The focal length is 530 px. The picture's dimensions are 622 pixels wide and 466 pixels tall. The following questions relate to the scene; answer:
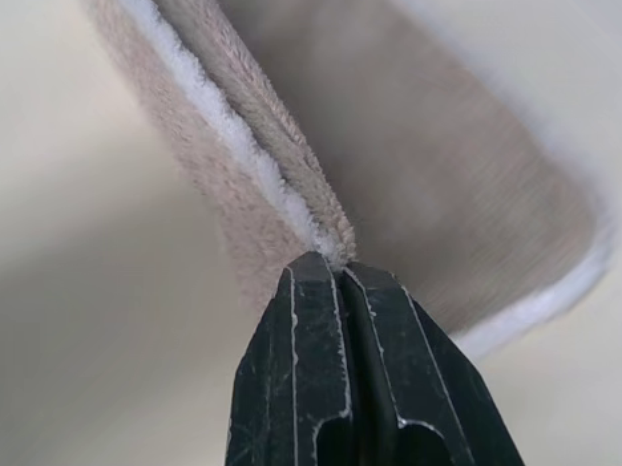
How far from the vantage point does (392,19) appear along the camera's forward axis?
0.670 ft

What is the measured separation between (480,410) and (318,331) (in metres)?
0.021

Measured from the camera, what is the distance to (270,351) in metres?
0.069

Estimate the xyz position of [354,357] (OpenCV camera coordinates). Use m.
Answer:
(0.006, 0.017, 0.072)

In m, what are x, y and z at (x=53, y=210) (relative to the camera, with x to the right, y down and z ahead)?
(-0.093, -0.008, 0.186)

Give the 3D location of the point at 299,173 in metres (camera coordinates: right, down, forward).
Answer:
(-0.002, -0.012, 0.101)

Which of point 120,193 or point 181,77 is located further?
point 120,193

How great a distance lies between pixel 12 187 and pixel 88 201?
31mm

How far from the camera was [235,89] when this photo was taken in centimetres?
11.1

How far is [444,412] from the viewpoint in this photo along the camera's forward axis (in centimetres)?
6.1

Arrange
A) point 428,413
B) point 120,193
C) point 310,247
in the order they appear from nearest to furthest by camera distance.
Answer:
point 428,413, point 310,247, point 120,193

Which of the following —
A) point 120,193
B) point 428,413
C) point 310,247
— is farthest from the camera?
point 120,193

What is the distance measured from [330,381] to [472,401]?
1.7 cm

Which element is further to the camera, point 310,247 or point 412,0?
point 412,0

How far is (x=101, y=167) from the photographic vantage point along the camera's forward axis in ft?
0.616

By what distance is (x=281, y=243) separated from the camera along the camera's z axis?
11.5cm

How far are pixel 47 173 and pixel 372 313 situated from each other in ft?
0.529

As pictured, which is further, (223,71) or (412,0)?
(412,0)

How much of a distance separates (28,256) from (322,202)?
0.435ft

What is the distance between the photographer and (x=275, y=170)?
10.0cm

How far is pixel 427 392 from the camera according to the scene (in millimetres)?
63

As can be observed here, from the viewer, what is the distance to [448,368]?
0.219ft
